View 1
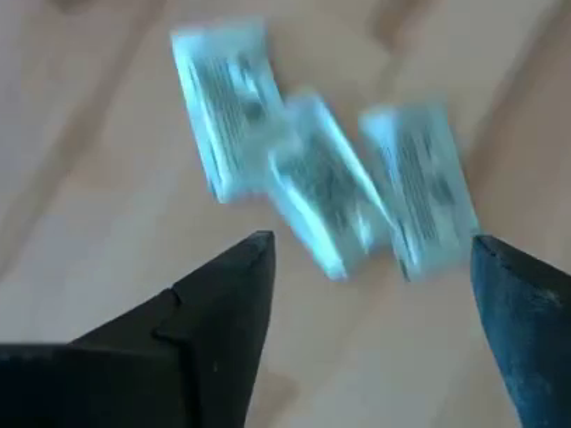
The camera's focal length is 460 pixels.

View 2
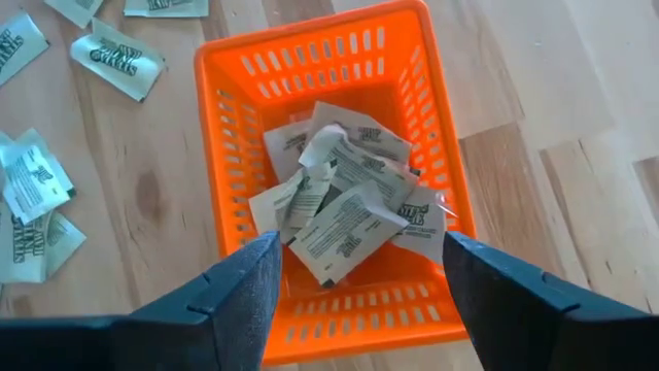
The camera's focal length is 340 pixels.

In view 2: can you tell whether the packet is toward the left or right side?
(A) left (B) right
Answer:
A
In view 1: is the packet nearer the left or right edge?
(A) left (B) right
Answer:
B
